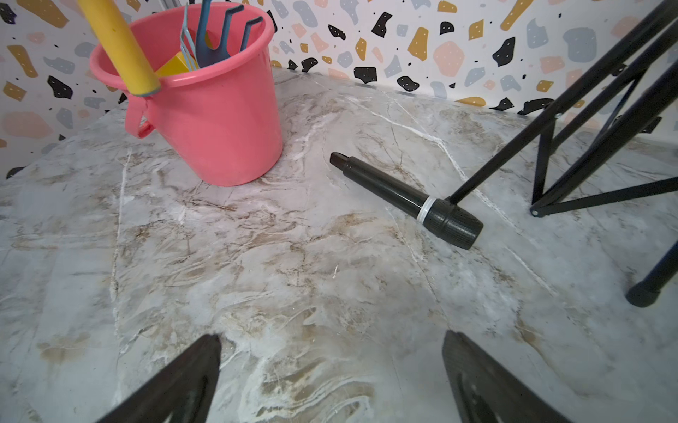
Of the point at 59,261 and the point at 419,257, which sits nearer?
the point at 419,257

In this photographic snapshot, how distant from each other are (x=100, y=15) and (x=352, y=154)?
317 millimetres

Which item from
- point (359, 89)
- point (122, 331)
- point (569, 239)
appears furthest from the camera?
point (359, 89)

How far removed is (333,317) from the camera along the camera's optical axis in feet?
0.895

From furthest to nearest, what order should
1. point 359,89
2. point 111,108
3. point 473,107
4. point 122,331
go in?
point 111,108 > point 359,89 > point 473,107 > point 122,331

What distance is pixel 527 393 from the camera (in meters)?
0.064

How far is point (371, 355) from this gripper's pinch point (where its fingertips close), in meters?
0.185

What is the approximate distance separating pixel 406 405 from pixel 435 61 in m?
0.534

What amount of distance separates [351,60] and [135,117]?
44.9 cm

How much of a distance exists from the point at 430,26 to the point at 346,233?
0.400 m

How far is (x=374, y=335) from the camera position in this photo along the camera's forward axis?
0.854 ft

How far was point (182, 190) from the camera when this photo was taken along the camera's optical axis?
393mm

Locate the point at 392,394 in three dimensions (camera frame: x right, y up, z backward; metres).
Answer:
(0.057, -0.169, -0.232)

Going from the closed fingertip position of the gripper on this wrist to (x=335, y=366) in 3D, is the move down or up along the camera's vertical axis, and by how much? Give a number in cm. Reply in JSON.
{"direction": "down", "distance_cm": 10.1}

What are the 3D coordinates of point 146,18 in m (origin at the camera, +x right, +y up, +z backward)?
(-0.258, 0.247, -0.326)

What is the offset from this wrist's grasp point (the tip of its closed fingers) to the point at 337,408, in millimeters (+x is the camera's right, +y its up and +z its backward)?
(3, -127, -133)

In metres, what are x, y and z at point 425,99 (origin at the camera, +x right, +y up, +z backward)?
(0.190, 0.214, -0.491)

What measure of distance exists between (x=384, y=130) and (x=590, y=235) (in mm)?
326

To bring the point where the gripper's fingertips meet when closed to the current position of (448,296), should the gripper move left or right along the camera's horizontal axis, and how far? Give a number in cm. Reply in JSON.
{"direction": "right", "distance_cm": 13.4}

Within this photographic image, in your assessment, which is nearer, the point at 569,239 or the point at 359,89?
the point at 569,239

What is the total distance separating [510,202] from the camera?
13.56 inches

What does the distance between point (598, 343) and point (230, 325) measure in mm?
394

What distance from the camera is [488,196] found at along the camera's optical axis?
1.154 feet

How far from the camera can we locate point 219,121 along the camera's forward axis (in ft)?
0.939

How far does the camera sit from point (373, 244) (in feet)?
1.050

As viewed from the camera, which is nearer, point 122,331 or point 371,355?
point 371,355

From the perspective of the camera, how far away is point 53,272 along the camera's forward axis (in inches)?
12.76
